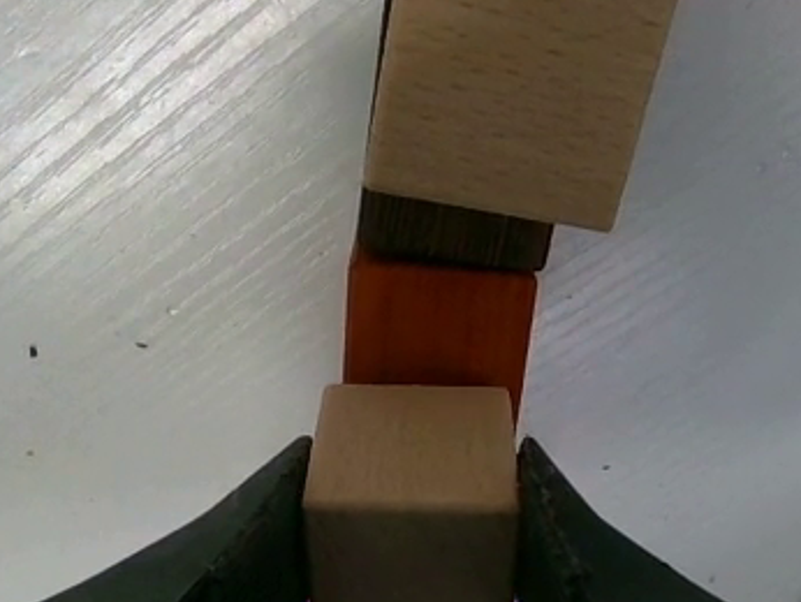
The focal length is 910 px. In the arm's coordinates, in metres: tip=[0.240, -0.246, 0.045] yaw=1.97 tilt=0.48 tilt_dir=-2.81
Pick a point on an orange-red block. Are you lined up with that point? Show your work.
Orange-red block: at (427, 322)
Going straight down, the gripper lands at: (412, 454)
Gap right in the picture: about 0.003 m
Gap up in the picture: about 0.022 m
Picture right, in the arm's axes = (cos(yaw), sin(yaw)) = (cos(1.97), sin(1.97)) = (-0.389, 0.921)
Picture up, in the arm's axes = (-sin(yaw), cos(yaw)) = (-0.921, -0.389)
Move = gap right * picture right + gap up * picture up = 0.003 * (-0.389, 0.921) + 0.022 * (-0.921, -0.389) = (-0.021, -0.006) m
Goal = tip + move = (0.240, -0.246) + (-0.021, -0.006) = (0.219, -0.252) m
Length of the move = sqrt((-0.021)^2 + (-0.006)^2) = 0.022 m
Lined up (within 0.02 m)? 0.022 >= 0.02, so no
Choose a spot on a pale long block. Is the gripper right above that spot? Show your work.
Pale long block: at (524, 49)
Going straight down, the gripper lands at: (412, 454)
Gap right in the picture: about 0.013 m
Gap up in the picture: about 0.066 m
Picture right, in the arm's axes = (cos(yaw), sin(yaw)) = (cos(1.97), sin(1.97)) = (-0.389, 0.921)
Picture up, in the arm's axes = (-sin(yaw), cos(yaw)) = (-0.921, -0.389)
Move = gap right * picture right + gap up * picture up = 0.013 * (-0.389, 0.921) + 0.066 * (-0.921, -0.389) = (-0.066, -0.014) m
Goal = tip + move = (0.240, -0.246) + (-0.066, -0.014) = (0.174, -0.260) m
Length of the move = sqrt((-0.066)^2 + (-0.014)^2) = 0.067 m
Lined up (within 0.02 m)? 0.067 >= 0.02, so no
